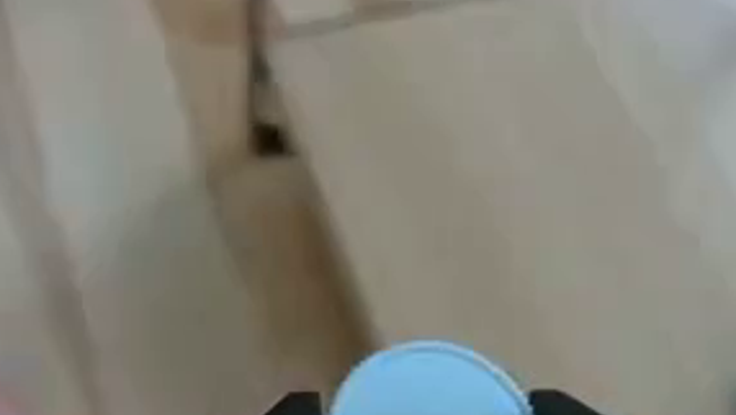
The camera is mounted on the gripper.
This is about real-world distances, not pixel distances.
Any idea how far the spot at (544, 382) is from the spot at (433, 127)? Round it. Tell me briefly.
7 cm or so.
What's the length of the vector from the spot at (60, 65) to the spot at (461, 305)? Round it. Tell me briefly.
Somewhere around 16 cm.
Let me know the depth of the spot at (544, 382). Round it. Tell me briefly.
Approximately 19 cm.
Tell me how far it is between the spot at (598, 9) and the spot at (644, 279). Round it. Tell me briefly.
Just about 9 cm.
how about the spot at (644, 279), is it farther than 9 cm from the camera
yep
